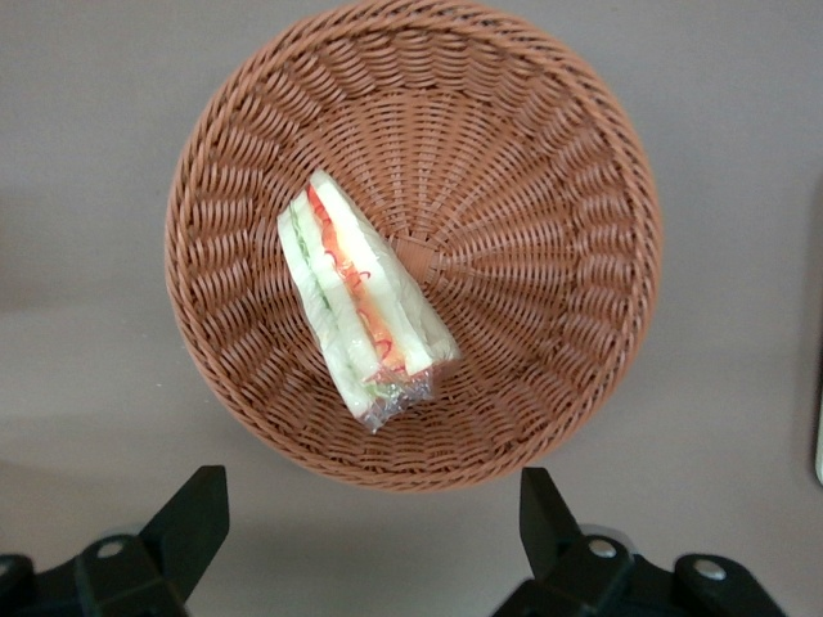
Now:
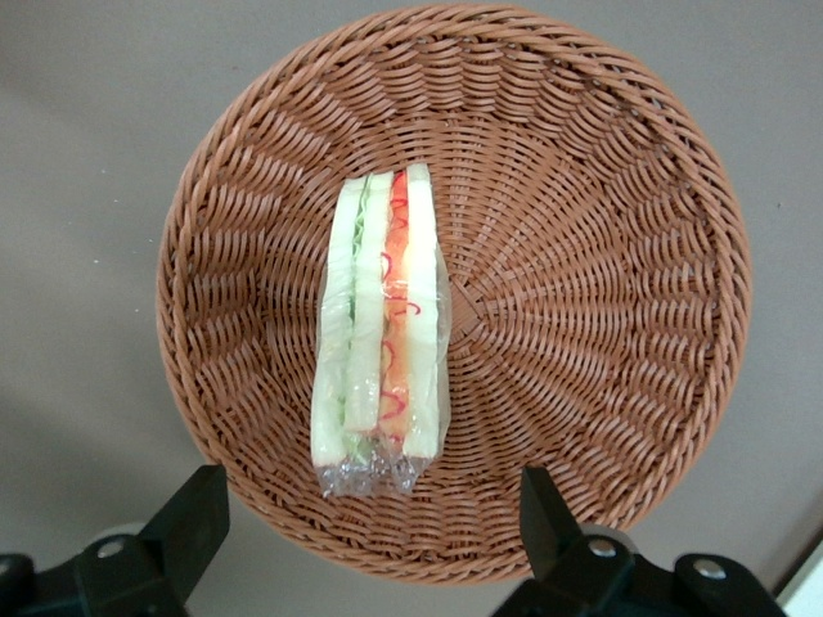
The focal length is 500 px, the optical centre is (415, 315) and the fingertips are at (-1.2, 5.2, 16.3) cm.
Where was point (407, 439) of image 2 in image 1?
[407, 364]
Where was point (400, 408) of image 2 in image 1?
[389, 345]
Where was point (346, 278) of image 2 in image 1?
[311, 284]
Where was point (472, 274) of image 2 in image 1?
[432, 229]
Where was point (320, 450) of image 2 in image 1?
[355, 405]
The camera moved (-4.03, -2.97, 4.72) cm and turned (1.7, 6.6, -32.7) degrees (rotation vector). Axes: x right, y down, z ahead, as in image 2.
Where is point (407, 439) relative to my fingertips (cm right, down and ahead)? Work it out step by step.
Match in image 1: (407, 364)
Lens distortion: small
Corrected for the turn = (407, 364) rotated by (-1.7, -6.6, 32.7) degrees = (322, 350)
Shift in y = 350 - 439 = -89 px
Pixels from centre = 350 - 315 = 35 px
Depth = (focal length × move down - pixels from centre × move ahead) / shift = (500 × (-2.97) - 35 × 4.72) / (-89) = (-1485 - 165.2) / (-89) = -1650.2 / (-89) = 18.5 cm
Right of the camera = (x - centre x) × depth / focal length = (407 - 415) × 18.5 / 500 = -0.3 cm
Down from the camera = (y - centre y) × depth / focal length = (439 - 315) × 18.5 / 500 = 4.6 cm
From the fingertips = (right, down, depth) - fingertips = (-0.3, 4.6, 18.5) - (-1.2, 5.2, 16.3) = (0.9, -0.6, 2.2) cm
Would the fingertips close on that exact spot? no
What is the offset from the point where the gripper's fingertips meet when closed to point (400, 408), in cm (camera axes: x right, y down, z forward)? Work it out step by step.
Match in image 1: (389, 345)
Lens distortion: small
Corrected for the turn = (389, 345) rotated by (-1.7, -6.6, 32.7) degrees = (317, 324)
Shift in y = 324 - 408 = -84 px
Pixels from centre = 324 - 315 = 9 px
Depth = (focal length × move down - pixels from centre × move ahead) / shift = (500 × (-2.97) - 9 × 4.72) / (-84) = (-1485 - 42.48) / (-84) = -1527.48 / (-84) = 18.2 cm
Right of the camera = (x - centre x) × depth / focal length = (400 - 415) × 18.2 / 500 = -0.5 cm
Down from the camera = (y - centre y) × depth / focal length = (408 - 315) × 18.2 / 500 = 3.4 cm
From the fingertips = (right, down, depth) - fingertips = (-0.5, 3.4, 18.2) - (-1.2, 5.2, 16.3) = (0.7, -1.8, 1.9) cm
Would the fingertips close on that exact spot? no
